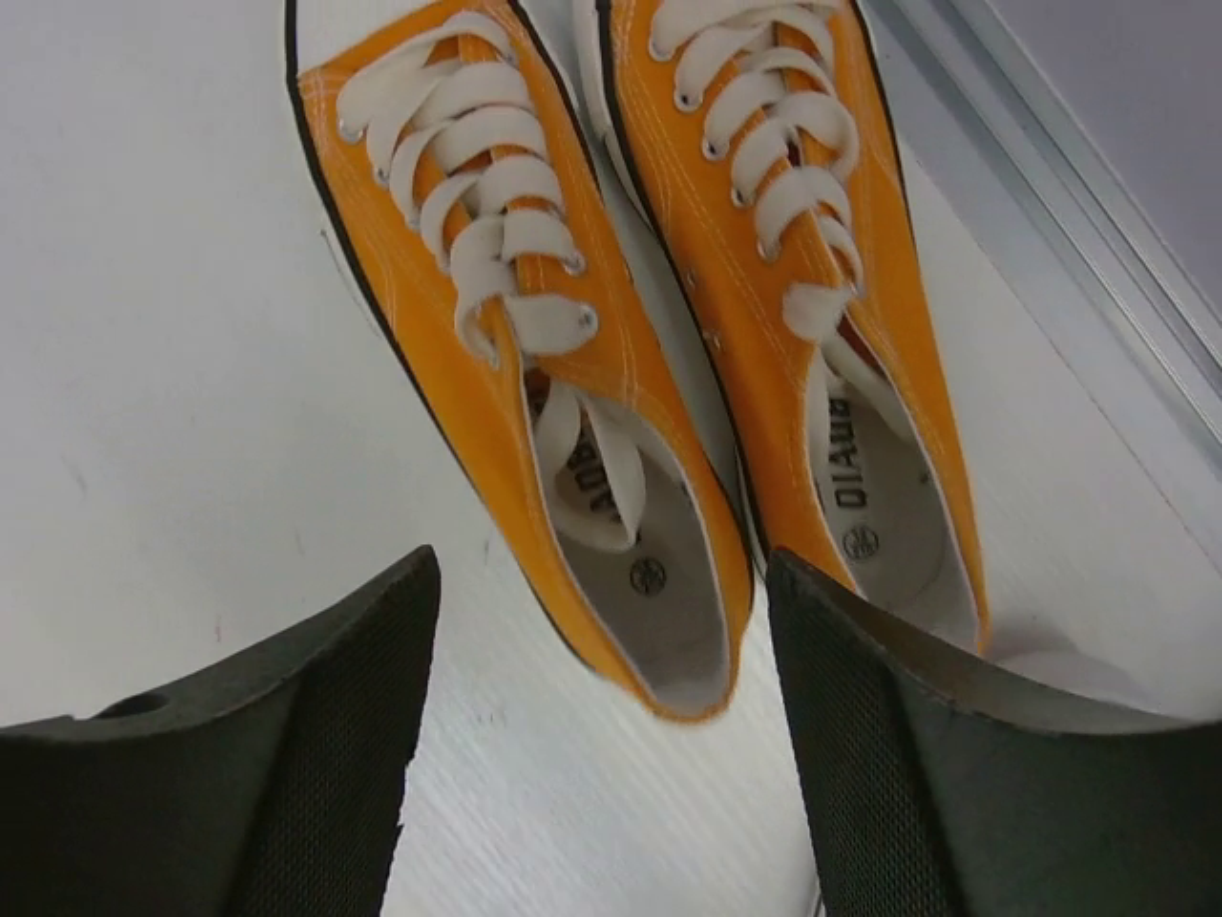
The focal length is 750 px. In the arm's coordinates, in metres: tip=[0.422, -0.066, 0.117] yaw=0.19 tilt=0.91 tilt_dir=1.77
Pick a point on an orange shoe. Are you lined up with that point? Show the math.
Orange shoe: pixel (447, 153)
Going straight down, the gripper lands at: (600, 548)
Gap right in the picture ≈ -0.039 m
Gap up in the picture ≈ 0.102 m
Picture right, in the arm's axes = (cos(yaw), sin(yaw)) = (cos(0.19), sin(0.19)) = (0.982, 0.189)
Picture up, in the arm's axes = (-sin(yaw), cos(yaw)) = (-0.189, 0.982)
Move = gap right × picture right + gap up × picture up = -0.039 × (0.982, 0.189) + 0.102 × (-0.189, 0.982) = (-0.058, 0.093) m
Target = tip + move = (0.422, -0.066) + (-0.058, 0.093) = (0.364, 0.027) m
Distance to move = √((-0.058)² + 0.093²) = 0.110 m
Lined up (within 0.02 m)? 0.110 ≥ 0.02, so no
